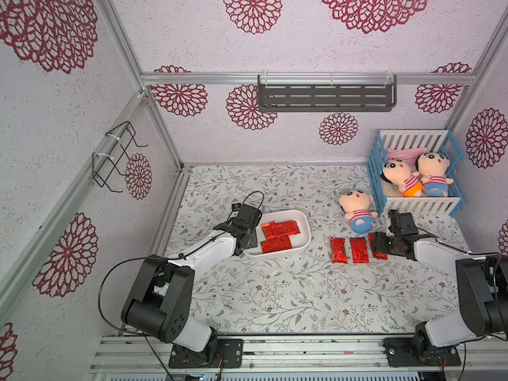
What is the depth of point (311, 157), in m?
1.271
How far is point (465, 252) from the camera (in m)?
0.540
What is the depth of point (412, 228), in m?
0.759
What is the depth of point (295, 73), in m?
0.949
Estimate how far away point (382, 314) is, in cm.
82.4
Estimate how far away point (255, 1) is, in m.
0.786
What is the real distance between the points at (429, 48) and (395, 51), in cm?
11.3
